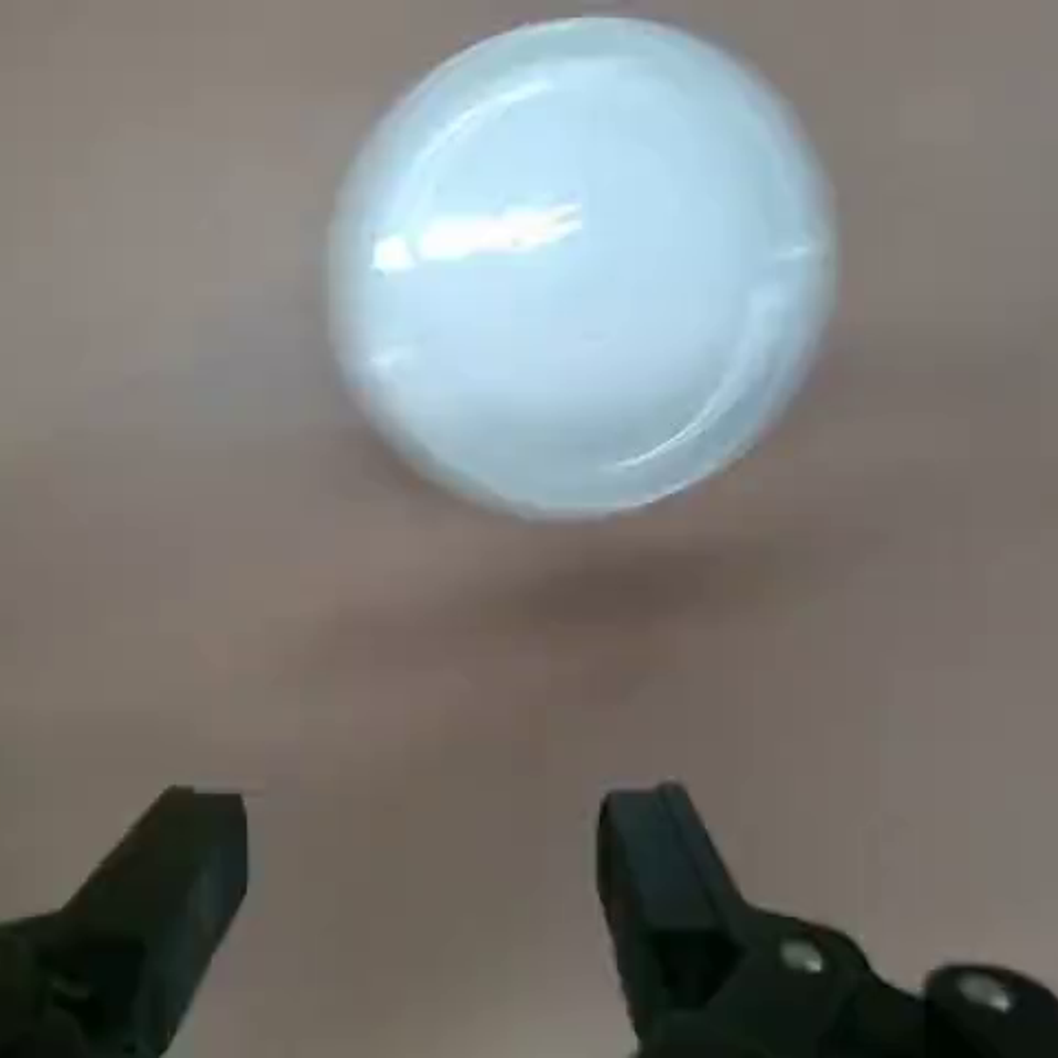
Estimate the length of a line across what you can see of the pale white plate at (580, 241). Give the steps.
Actual size ≈ 20.2 cm
Edges: (329, 266), (832, 266)
Size in pixels = 832 - 329 = 503 px
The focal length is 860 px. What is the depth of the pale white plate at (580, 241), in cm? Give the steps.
Distance = focal length · actual size / size in pixels = 860 · 20.2 / 503 = 34.5 cm
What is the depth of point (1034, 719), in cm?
38.8
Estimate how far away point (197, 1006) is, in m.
0.441
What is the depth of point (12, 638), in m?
0.392
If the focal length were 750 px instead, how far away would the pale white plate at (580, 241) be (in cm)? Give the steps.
Distance = focal length · actual size / size in pixels = 750 · 20.2 / 503 = 30.1 cm
